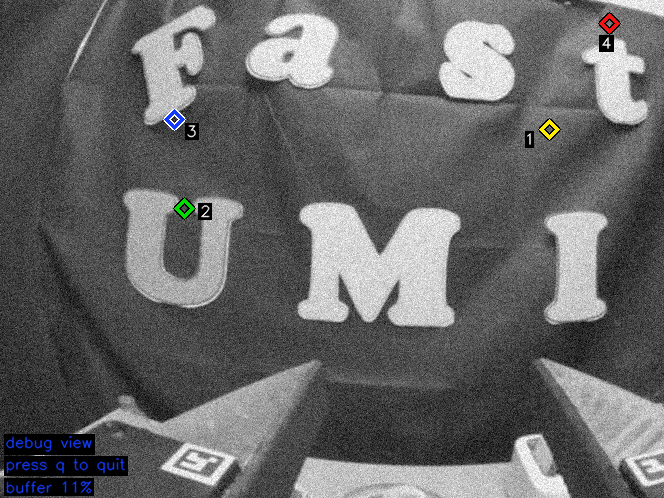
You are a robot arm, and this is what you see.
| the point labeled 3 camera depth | 0.92 m |
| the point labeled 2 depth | 0.91 m |
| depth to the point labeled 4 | 0.78 m |
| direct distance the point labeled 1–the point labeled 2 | 0.88 m |
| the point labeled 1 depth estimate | 0.82 m |
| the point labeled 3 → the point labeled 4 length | 1.22 m |
